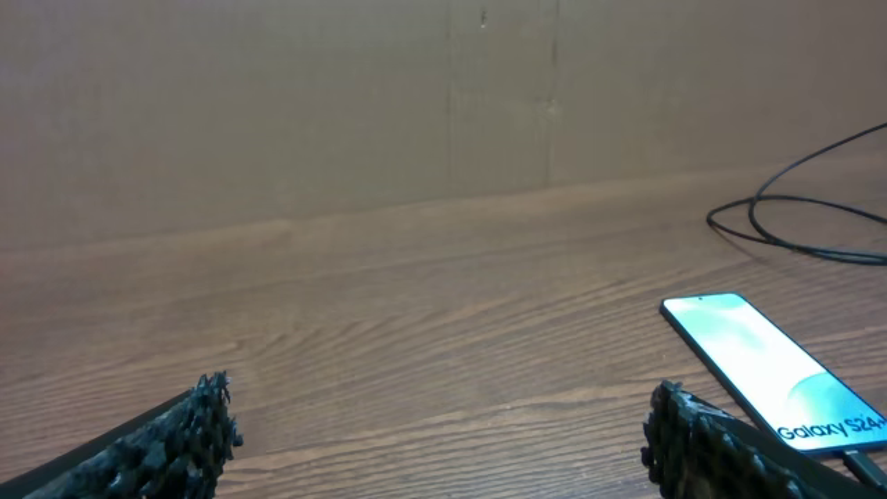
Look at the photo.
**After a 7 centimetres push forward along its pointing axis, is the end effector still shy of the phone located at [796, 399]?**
Yes

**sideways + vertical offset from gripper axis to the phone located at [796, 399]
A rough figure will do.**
9 inches right, then 6 inches down

